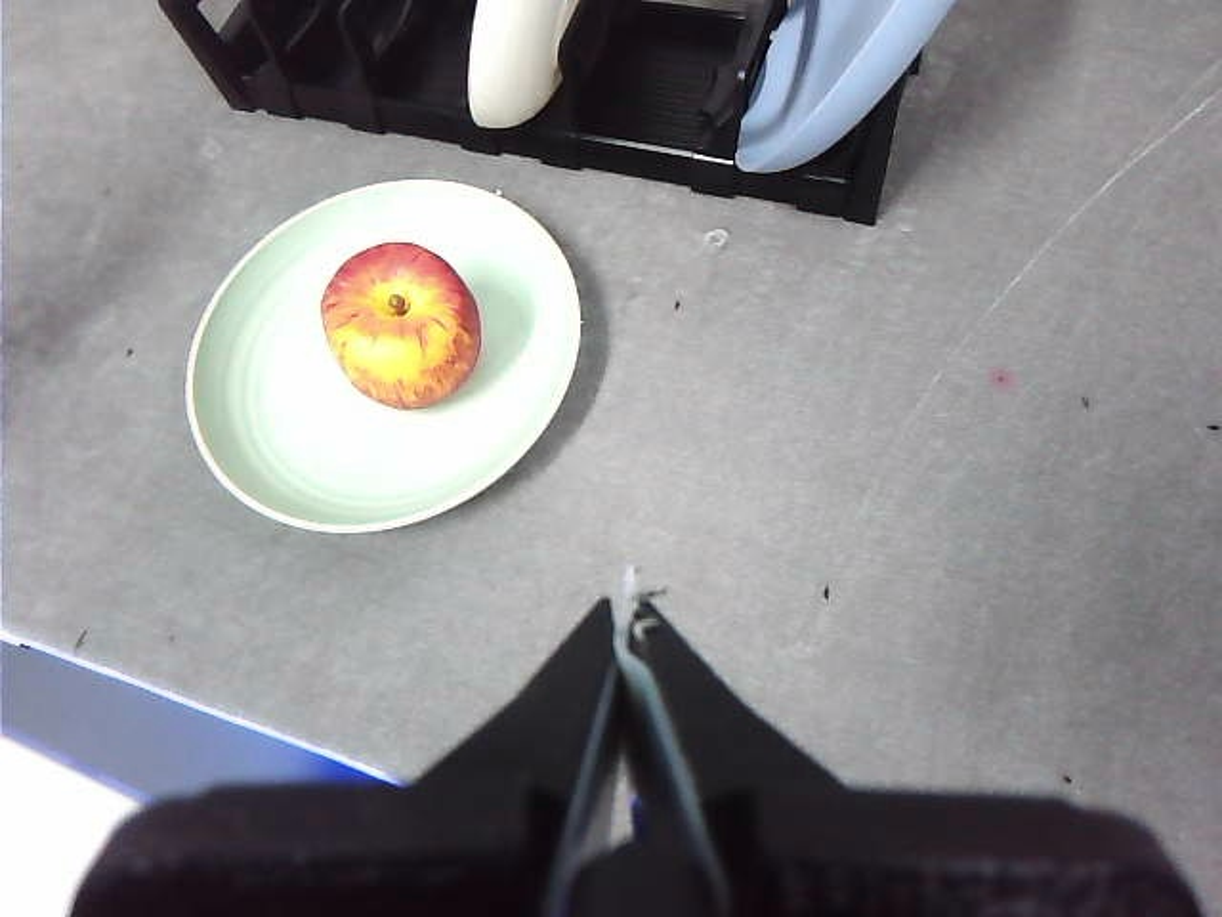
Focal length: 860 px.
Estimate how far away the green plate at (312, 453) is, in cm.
41.7
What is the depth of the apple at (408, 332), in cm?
38.4
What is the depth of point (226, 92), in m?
0.529
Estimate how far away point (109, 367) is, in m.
0.472
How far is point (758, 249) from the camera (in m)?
0.451
